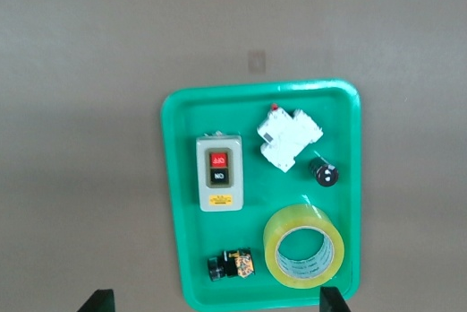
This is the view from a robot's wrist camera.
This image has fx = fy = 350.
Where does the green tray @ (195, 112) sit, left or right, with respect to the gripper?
Left.
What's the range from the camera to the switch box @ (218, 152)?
17.3 inches.
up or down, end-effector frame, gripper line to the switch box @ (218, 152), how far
2.0 inches up.
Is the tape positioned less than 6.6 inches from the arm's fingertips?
No.
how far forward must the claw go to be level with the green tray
12.7 inches.
